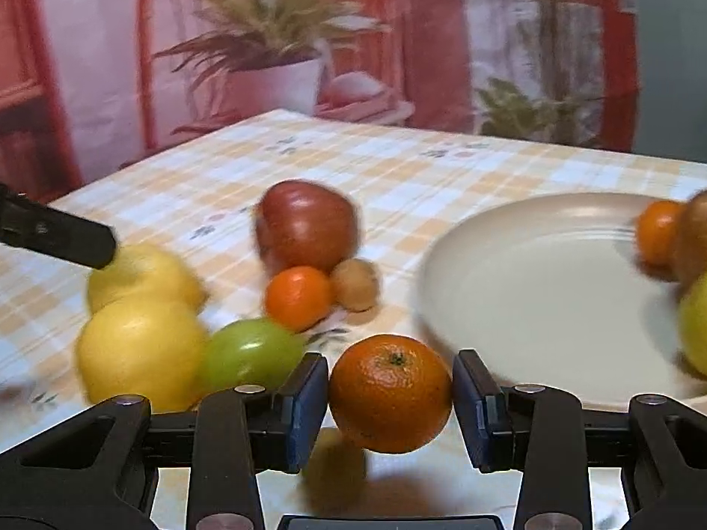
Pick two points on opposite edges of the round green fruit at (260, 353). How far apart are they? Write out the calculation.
True size ≈ 4.0 cm
Endpoints: (204, 357), (306, 351)
Size in pixels = √((306 − 204)² + (357 − 351)²) = 102 px
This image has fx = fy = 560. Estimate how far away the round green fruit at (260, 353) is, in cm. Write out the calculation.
Depth = focal length × true size / size in pixels = 560 × 4.0 / 102 = 22.0 cm
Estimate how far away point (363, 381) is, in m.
0.131
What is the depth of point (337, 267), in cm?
29.0
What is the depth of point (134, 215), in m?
0.454
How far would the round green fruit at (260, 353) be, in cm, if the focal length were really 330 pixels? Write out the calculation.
Depth = focal length × true size / size in pixels = 330 × 4.0 / 102 = 12.9 cm
